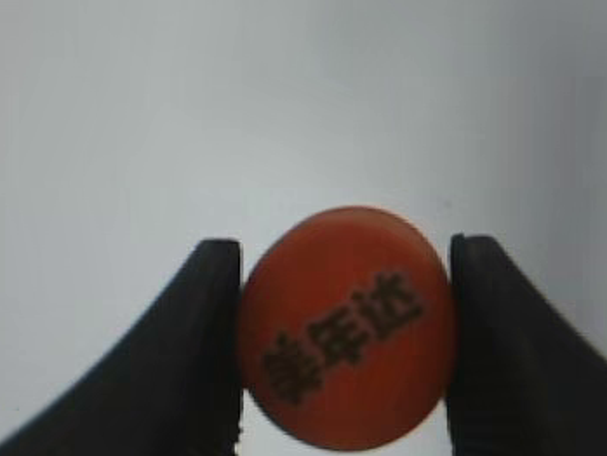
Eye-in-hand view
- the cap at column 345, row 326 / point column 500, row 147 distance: 7in.
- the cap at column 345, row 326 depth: 4in.
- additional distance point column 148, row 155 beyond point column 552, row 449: 8in.
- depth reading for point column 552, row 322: 4in.
